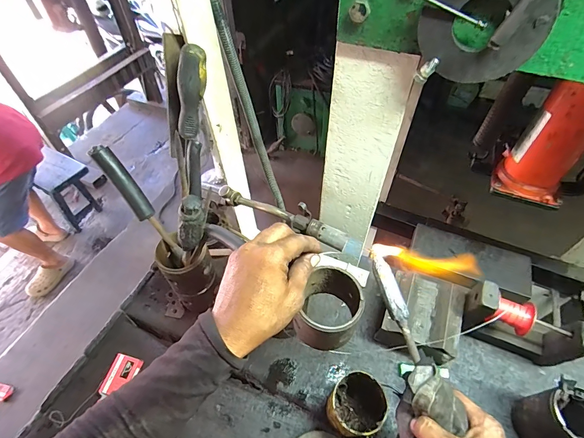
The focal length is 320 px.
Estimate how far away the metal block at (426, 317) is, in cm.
55.9
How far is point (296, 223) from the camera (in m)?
0.43
